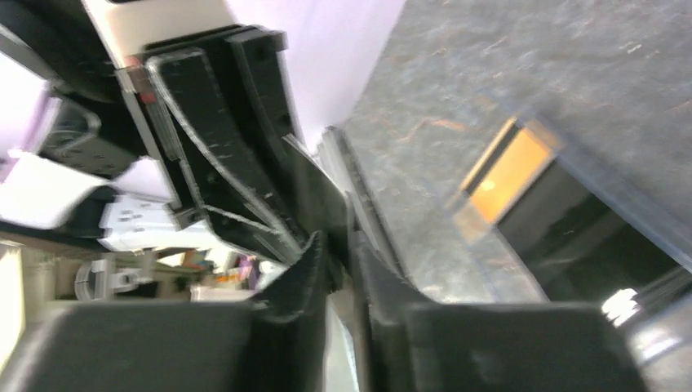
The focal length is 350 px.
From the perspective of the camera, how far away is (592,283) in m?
0.238

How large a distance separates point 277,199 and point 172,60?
70 mm

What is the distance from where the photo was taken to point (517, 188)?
12.02 inches

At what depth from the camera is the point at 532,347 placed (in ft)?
0.102

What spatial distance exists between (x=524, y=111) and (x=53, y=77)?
35.4 cm

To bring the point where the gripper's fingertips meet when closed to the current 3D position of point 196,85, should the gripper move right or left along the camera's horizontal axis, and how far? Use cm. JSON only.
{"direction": "left", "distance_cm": 6.0}

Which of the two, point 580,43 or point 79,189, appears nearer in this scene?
point 580,43

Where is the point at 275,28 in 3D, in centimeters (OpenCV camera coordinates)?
(-12.1, -29.4, 61.3)

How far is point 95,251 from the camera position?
0.426 meters

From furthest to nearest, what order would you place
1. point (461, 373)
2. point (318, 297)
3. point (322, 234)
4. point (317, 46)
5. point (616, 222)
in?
point (317, 46) > point (616, 222) > point (322, 234) > point (318, 297) > point (461, 373)

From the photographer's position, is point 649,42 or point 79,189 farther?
point 79,189

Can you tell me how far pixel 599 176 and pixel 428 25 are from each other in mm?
337

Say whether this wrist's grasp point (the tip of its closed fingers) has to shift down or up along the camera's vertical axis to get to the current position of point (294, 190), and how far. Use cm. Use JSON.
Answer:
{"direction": "up", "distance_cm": 2.0}

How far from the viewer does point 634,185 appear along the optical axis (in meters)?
0.229

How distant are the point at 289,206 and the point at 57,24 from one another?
0.495ft

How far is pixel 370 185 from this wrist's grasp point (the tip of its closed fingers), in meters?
0.403

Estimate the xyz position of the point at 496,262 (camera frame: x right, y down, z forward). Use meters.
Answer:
(0.135, 0.058, 0.312)

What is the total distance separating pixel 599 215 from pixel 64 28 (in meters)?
0.342

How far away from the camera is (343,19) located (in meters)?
0.623

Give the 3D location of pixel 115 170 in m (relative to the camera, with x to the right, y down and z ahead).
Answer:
(-0.181, -0.021, 0.276)

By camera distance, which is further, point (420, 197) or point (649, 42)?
point (420, 197)

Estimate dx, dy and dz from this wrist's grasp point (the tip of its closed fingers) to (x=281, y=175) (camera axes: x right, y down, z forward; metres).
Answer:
(-0.028, -0.027, 0.015)

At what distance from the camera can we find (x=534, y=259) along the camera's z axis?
28.1cm

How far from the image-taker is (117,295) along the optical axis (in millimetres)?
868

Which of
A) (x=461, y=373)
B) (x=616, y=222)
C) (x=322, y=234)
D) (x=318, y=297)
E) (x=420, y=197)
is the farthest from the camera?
(x=420, y=197)

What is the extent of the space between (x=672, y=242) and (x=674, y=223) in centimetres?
1.1

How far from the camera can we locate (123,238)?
0.422m
